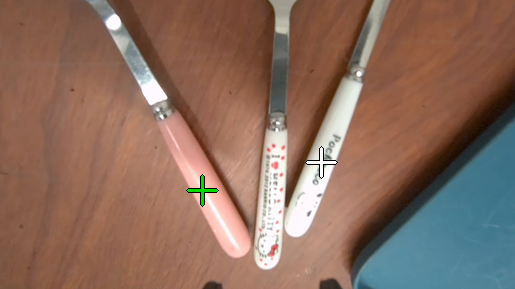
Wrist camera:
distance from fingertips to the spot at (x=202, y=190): 4.9 cm.
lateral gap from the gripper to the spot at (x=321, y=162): 2.1 cm to the right.
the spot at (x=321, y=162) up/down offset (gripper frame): 2.4 cm up.
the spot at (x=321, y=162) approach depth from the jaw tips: 3.7 cm.
